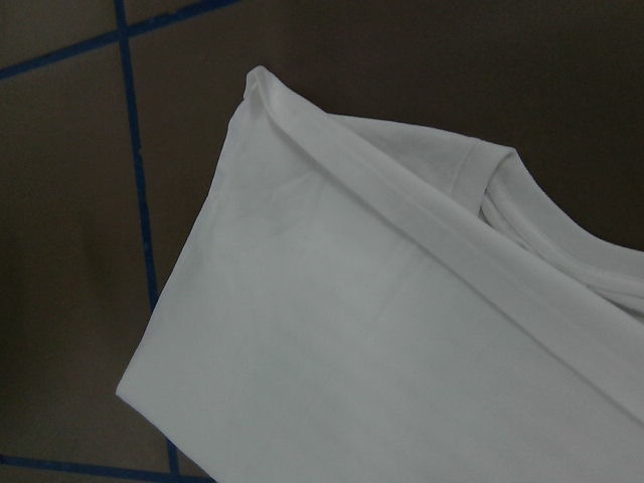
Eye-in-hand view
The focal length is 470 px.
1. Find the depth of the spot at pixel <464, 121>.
It's roughly 31.5 centimeters from the lens.
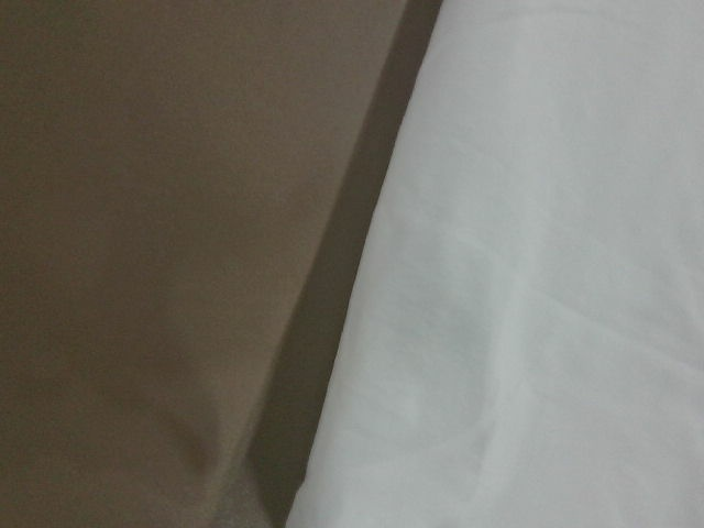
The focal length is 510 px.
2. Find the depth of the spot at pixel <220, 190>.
It's roughly 15.2 centimeters from the lens.
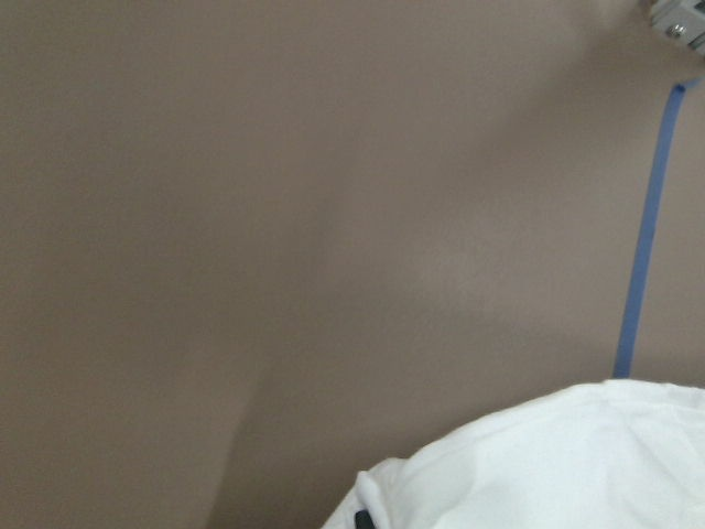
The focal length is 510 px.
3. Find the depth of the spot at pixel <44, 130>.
It's roughly 21.8 centimeters from the lens.
